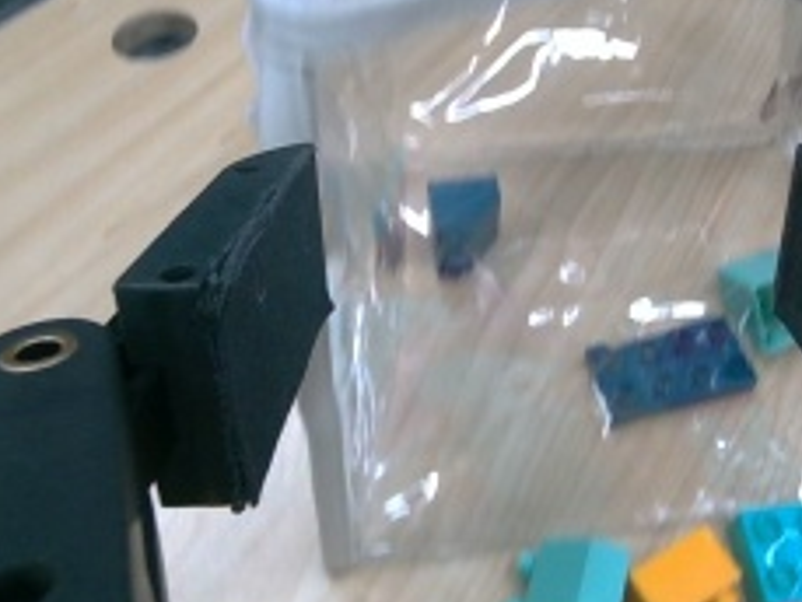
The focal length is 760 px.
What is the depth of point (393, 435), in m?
0.297
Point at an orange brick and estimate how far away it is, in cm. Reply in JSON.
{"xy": [684, 589], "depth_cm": 23.5}
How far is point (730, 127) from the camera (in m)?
0.416
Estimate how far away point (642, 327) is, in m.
0.332
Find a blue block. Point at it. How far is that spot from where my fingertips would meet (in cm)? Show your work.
Where the fingertips would meet: at (541, 195), depth ≈ 10.8 cm
Blue block: at (464, 222), depth ≈ 32.7 cm
Forward = object depth - fingertip depth = 32.7 - 10.8 = 21.9 cm
Right of the fingertips ≈ -2.3 cm
Down from the fingertips ≈ 0.2 cm
Distance = √(forward² + right² + down²) = √(21.9² + (-2.3)² + 0.2²) = 22.0 cm
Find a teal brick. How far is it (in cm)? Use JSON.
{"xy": [572, 589], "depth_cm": 23.6}
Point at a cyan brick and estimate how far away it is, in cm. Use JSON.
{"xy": [793, 554], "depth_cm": 25.4}
